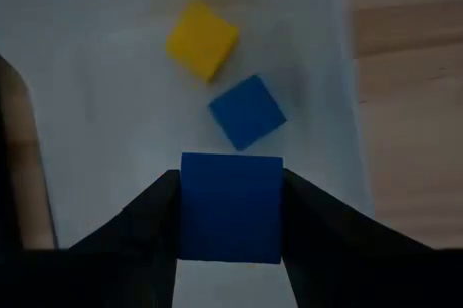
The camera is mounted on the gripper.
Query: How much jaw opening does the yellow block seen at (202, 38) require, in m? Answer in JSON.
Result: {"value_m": 0.033}
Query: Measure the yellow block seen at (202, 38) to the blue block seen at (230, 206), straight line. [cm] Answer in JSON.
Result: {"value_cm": 10.8}
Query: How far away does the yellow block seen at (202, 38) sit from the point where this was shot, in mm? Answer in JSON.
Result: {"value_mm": 173}
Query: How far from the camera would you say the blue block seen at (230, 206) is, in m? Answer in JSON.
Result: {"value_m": 0.092}
